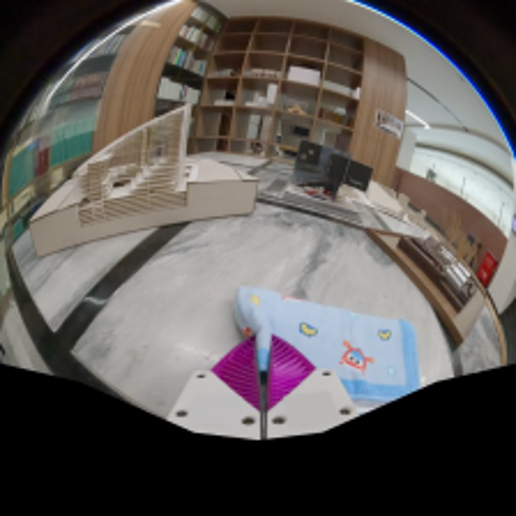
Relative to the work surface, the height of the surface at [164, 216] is 0.8 in.
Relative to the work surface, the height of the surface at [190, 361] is 0.0 in.
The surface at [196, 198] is 2.0 in above the work surface.
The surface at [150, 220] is 0.7 in above the work surface.
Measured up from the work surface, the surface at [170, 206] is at 1.6 in.
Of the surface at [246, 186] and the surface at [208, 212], the surface at [208, 212] is lower.
